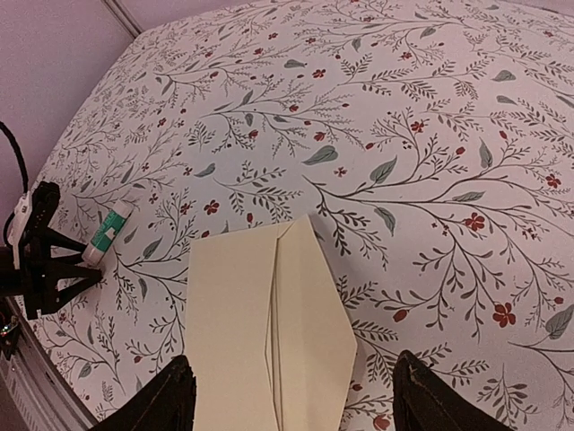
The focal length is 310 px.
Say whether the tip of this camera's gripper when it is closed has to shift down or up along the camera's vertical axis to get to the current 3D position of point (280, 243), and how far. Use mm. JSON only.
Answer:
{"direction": "up", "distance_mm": 27}

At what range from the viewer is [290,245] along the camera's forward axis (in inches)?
10.07

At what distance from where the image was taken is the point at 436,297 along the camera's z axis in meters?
0.198

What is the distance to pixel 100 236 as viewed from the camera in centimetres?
32.1

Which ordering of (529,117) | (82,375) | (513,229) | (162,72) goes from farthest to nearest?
(162,72) > (82,375) > (529,117) > (513,229)

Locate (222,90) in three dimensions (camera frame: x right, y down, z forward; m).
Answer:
(-0.089, -0.168, 0.390)

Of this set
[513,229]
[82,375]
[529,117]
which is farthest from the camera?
[82,375]

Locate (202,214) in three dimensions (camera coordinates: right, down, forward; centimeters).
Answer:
(-8.8, 0.1, 30.5)

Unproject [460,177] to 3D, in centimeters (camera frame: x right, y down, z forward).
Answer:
(14.5, -3.0, 22.9)

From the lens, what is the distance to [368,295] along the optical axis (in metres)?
0.217

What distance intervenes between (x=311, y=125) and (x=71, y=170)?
46.1cm

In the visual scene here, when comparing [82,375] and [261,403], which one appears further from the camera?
[82,375]

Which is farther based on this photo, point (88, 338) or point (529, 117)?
point (88, 338)

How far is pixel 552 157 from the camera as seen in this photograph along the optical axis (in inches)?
7.95

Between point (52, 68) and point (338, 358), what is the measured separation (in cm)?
84.2

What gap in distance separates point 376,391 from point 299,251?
0.126m

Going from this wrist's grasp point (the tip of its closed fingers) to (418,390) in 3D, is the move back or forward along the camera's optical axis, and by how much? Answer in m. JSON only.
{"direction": "back", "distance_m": 0.021}

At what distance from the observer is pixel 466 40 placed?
290 millimetres

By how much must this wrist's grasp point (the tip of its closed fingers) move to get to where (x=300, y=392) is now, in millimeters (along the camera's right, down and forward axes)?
(8, 80, 107)

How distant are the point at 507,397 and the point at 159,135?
1.577 ft

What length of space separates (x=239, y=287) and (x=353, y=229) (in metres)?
0.107

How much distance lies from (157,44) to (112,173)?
371 millimetres

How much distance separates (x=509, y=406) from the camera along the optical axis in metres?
0.144

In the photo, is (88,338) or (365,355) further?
(88,338)

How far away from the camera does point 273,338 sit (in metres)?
0.226

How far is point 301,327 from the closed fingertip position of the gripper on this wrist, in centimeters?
13.5

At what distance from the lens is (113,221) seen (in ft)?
1.072
